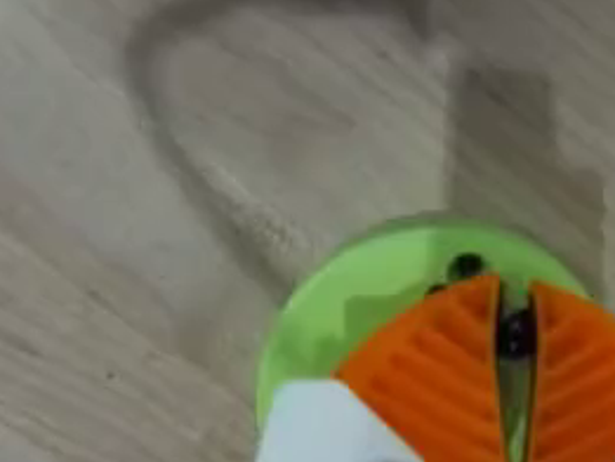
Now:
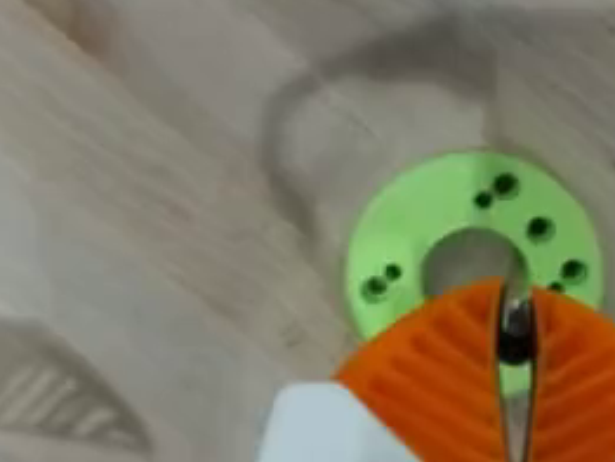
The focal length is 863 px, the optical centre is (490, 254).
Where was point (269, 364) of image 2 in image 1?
out of view
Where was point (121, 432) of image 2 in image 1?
out of view
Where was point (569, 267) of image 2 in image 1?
hidden
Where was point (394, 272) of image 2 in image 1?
hidden
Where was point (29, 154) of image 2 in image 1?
out of view
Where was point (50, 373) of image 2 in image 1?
out of view
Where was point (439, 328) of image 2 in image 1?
on the gripper
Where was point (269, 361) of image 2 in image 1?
out of view
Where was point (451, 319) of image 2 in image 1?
on the gripper
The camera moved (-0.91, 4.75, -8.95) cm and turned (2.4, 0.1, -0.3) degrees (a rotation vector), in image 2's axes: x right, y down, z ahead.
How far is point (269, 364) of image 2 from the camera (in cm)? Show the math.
Same point in image 1: out of view, so can't triangulate
Estimated depth: about 32.5 cm
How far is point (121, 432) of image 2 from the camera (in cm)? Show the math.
Same point in image 1: out of view, so can't triangulate
Estimated depth: about 32.8 cm
